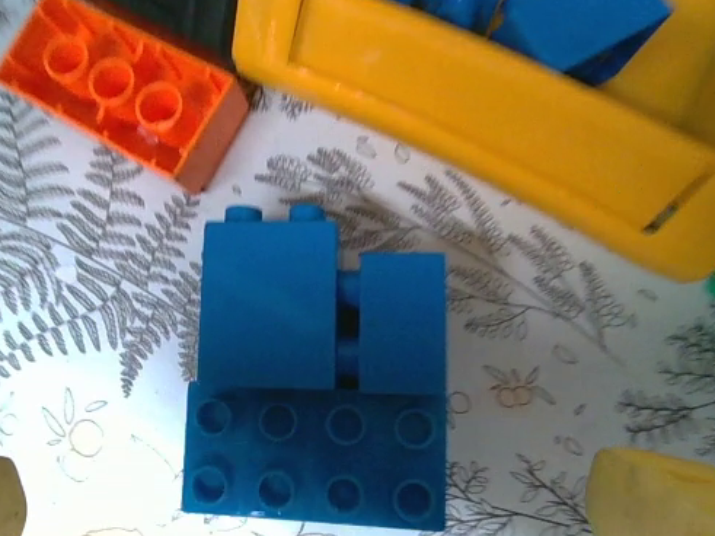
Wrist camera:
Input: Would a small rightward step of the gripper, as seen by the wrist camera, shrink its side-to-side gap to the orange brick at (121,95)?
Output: no
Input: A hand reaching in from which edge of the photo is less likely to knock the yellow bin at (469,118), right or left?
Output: left
